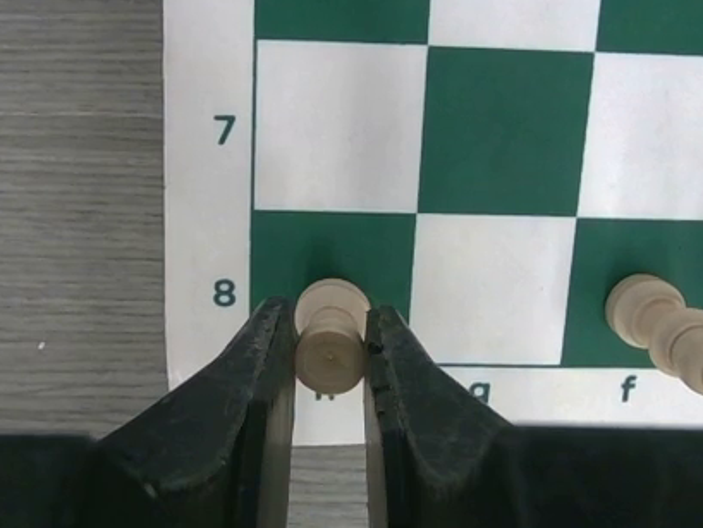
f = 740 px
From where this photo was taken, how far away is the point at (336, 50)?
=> Roughly 0.158 m
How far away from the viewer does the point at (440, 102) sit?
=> Roughly 0.162 m
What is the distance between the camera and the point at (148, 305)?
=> Roughly 0.171 m
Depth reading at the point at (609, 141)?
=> Roughly 0.167 m
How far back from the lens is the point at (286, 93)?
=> Roughly 0.159 m
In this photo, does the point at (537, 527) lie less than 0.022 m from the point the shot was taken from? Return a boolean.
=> False
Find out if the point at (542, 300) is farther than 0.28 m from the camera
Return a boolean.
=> False
